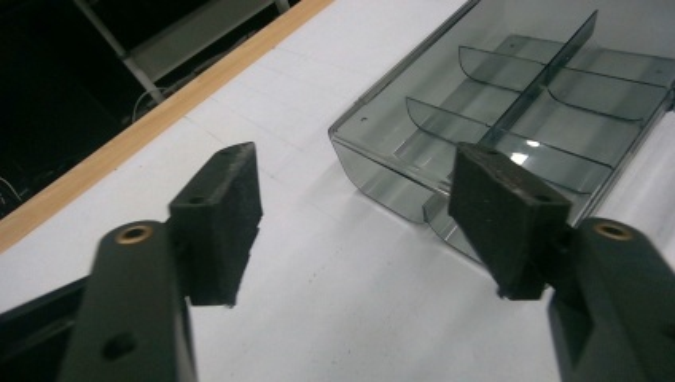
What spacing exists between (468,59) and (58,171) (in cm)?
184.0

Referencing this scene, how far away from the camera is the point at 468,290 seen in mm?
162

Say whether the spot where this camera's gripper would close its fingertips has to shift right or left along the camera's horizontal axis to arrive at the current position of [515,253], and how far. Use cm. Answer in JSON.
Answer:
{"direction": "right", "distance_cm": 3.6}

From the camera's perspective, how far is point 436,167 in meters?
0.21

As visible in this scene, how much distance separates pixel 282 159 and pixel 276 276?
9.3 cm

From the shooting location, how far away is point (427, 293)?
0.17 meters

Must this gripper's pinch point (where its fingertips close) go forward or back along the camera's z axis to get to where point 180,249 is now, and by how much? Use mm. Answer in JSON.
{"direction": "back", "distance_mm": 31}

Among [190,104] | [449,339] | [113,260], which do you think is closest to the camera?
[113,260]

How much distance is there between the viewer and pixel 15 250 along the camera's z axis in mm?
279

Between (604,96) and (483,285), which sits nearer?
(483,285)

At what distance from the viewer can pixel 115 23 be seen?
1.27 m

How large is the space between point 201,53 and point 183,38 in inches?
3.75

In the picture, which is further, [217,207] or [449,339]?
[449,339]

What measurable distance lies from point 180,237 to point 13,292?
0.27 metres

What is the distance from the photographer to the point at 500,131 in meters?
0.20

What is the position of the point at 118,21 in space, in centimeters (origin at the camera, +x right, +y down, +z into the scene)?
(-81.9, -63.5, 127.8)

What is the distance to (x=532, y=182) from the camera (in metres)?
0.08

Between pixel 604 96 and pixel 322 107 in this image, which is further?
pixel 322 107

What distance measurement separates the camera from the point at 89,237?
0.26 m

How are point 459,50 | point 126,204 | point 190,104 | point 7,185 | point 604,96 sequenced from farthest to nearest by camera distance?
point 7,185
point 190,104
point 126,204
point 459,50
point 604,96

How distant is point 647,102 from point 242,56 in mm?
388

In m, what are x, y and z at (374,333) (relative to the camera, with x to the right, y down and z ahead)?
(0.017, 0.067, 0.163)

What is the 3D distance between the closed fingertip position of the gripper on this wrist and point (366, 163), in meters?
0.07

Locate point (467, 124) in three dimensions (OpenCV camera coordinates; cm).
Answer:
(8.3, -4.3, 22.3)

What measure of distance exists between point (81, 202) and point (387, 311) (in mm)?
279

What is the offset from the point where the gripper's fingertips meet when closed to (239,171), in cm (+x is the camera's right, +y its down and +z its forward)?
(-3.2, -0.1, -1.3)

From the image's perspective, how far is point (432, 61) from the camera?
0.726 feet
